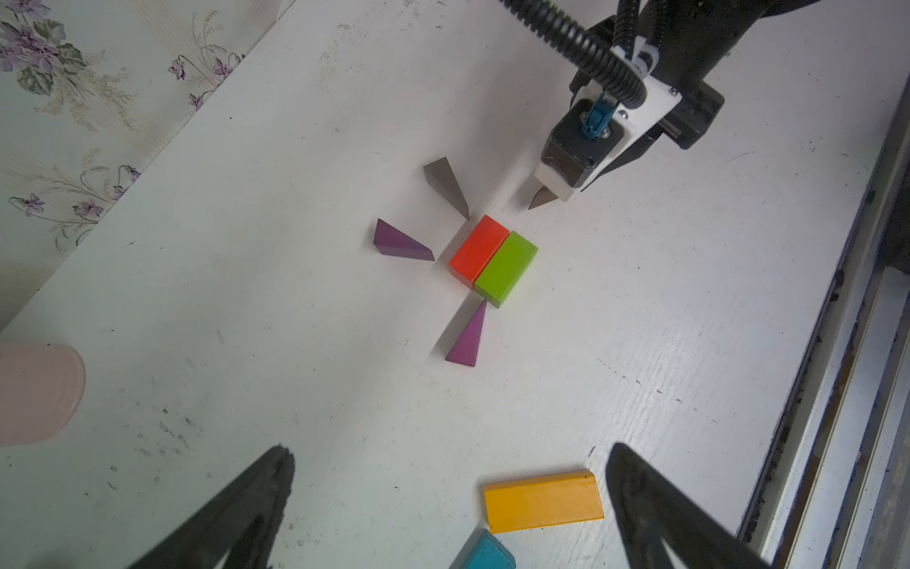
can u tell if the green block at [510, 261] is left or right of gripper -> From what I can see, right.
Sideways adjustment for the red block at [488, 235]? -> Estimate: 3.6 centimetres right.
Teleop check — nudging the hand 30 centimetres forward, would it still be short of the red block at [488, 235]? -> No.
